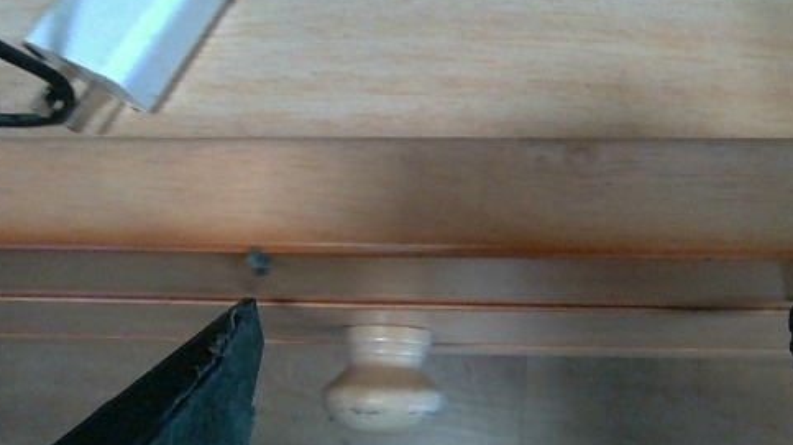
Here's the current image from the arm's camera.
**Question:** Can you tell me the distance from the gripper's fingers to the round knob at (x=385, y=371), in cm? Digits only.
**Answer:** 2.8

